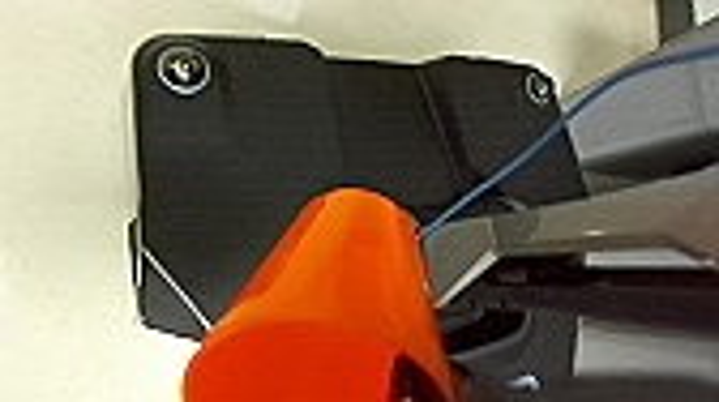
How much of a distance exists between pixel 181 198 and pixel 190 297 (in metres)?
0.102

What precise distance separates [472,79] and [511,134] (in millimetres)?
106

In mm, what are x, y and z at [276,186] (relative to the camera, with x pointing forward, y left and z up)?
(441, 94, 17)

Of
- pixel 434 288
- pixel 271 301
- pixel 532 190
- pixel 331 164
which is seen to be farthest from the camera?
pixel 532 190

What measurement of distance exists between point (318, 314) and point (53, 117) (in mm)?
741

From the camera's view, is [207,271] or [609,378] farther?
[207,271]

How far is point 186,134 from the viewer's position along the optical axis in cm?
42.5

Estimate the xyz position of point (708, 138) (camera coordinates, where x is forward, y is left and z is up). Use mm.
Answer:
(703, -633, 113)

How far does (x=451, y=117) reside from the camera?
0.580 meters

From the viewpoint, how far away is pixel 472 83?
60.5 cm

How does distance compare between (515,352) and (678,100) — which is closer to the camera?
(515,352)

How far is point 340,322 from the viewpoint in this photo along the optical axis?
0.096m

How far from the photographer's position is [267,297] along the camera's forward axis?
0.108 m

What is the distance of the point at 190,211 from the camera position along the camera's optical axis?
0.406 meters

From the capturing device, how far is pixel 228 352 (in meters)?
0.128

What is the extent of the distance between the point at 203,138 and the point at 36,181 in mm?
392

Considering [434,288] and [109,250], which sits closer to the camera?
[434,288]

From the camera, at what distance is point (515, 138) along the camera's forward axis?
23.87 inches

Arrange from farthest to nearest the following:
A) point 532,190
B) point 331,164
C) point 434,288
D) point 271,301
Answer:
point 532,190 → point 331,164 → point 434,288 → point 271,301

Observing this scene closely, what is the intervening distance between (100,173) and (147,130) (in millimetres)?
307

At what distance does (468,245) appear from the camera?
1.049ft

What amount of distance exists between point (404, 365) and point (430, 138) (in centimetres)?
51.8

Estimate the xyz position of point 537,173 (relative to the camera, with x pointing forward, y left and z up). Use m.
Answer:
(0.604, -0.276, 0.043)
